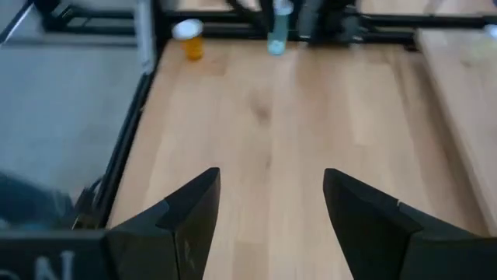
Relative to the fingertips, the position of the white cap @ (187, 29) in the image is higher.
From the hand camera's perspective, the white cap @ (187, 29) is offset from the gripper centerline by 3.2 in up.
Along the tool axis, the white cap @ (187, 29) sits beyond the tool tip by 16.4 in.
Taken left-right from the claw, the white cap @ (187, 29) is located 5.0 in to the left.
